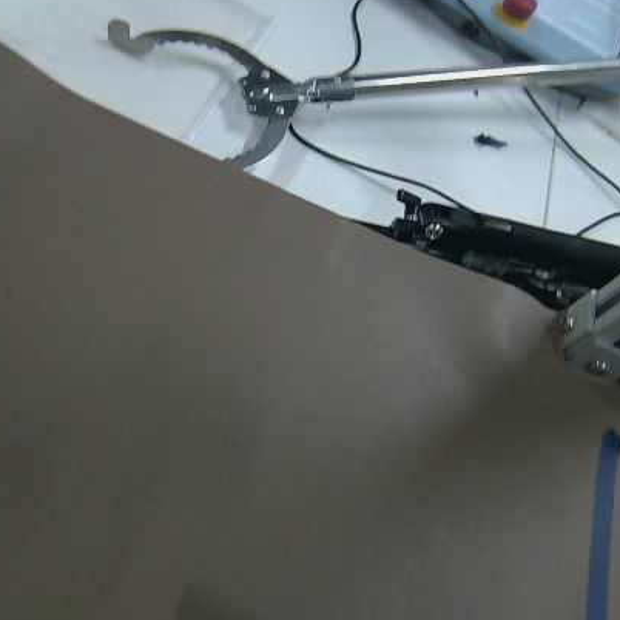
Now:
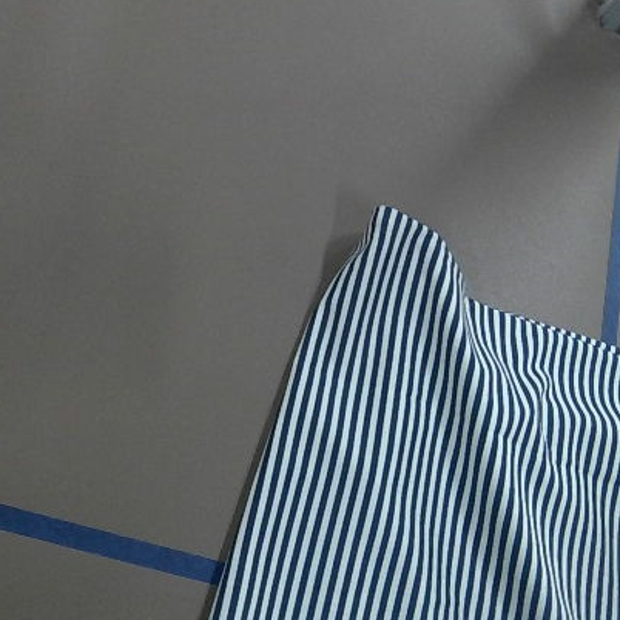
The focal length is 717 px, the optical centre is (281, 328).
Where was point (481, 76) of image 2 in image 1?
[409, 419]
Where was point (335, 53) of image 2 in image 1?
[211, 379]
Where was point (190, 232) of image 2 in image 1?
out of view
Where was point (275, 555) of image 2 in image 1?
out of view
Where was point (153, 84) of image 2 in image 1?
out of view
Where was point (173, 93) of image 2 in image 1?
out of view
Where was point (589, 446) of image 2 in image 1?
out of view
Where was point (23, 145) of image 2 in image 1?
out of view
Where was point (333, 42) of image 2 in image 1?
[211, 363]
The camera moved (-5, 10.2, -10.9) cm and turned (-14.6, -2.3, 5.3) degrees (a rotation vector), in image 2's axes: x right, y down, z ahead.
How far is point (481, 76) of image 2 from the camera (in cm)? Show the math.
Match in image 1: (409, 419)
Lens distortion: small
With the camera's turn undone = (409, 419) rotated by (14.6, 2.3, -5.3) degrees = (439, 222)
Parallax in y = 222 - 76 = 146 px
Pixels from centre = 222 - 328 = -106 px
Depth = (focal length * move down - pixels from centre * move ahead) / parallax = (717 * 10.2 - (-106) * (-10.9)) / 146 = (7313.4 - 1155.4) / 146 = 6158 / 146 = 42.2 cm
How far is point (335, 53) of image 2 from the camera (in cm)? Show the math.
Match in image 1: (211, 379)
Lens distortion: small
With the camera's turn undone = (211, 379) rotated by (14.6, 2.3, -5.3) degrees = (236, 200)
Parallax in y = 200 - 53 = 147 px
Pixels from centre = 200 - 328 = -128 px
Depth = (focal length * move down - pixels from centre * move ahead) / parallax = (717 * 10.2 - (-128) * (-10.9)) / 147 = (7313.4 - 1395.2) / 147 = 5918.2 / 147 = 40.3 cm
